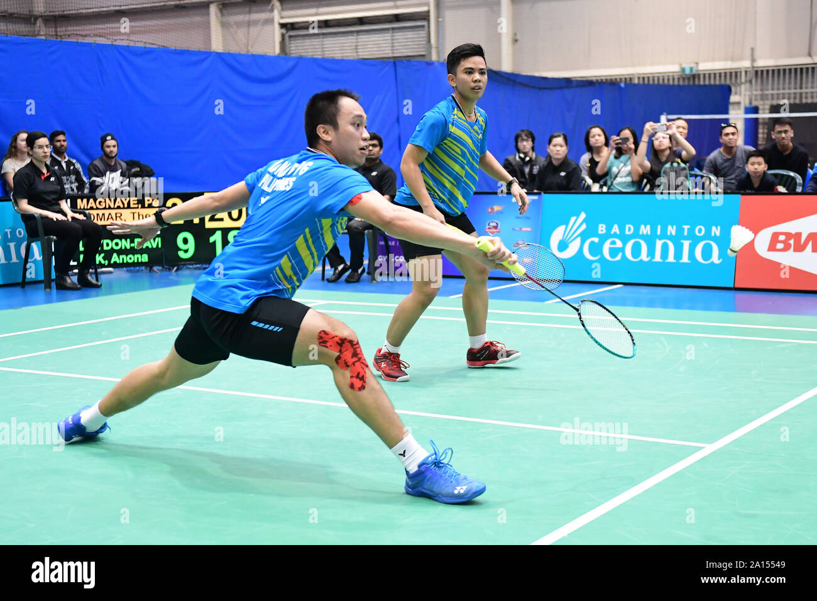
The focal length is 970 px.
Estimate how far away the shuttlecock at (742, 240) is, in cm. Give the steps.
Edges: (735, 224), (735, 256)
Real span ≈ 32.2 cm
Span in pixels = 256 − 224 = 32 px
Depth = focal length × real span ÷ span in pixels = 970 × 32.2 ÷ 32 = 976.1 cm
